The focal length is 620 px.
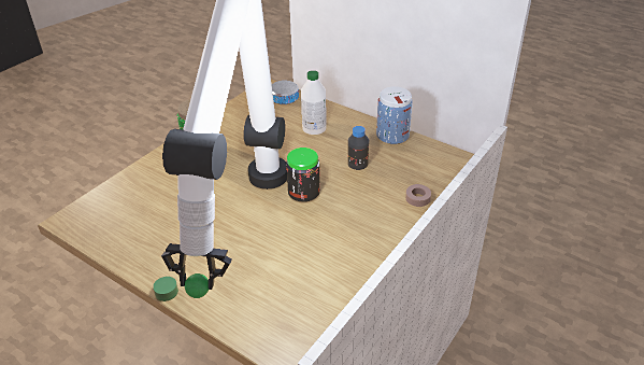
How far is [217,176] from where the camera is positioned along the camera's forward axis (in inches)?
38.59

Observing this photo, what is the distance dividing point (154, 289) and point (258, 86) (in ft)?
1.504

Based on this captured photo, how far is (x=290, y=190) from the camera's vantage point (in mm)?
1425

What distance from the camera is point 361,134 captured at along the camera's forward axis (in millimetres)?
1474

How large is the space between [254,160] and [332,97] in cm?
55.4

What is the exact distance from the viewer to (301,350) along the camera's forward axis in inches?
44.28

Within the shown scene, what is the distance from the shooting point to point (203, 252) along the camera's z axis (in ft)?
3.385

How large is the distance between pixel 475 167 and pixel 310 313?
1.646ft

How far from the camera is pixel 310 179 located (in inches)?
54.81

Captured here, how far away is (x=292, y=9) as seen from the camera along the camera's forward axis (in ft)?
6.141

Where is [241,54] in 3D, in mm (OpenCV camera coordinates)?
(-163, -259, 1247)

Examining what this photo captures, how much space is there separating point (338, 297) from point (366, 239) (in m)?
0.172

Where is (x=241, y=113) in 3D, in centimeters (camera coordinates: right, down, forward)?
(-22.6, -19.3, 173.2)

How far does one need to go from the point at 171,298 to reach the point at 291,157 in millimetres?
400

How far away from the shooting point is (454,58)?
1.627 metres

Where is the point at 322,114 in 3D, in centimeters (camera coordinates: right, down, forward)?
(0.0, -17.8, 161.8)

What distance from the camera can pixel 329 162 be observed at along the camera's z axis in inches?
61.21

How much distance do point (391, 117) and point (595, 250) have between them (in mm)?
1064
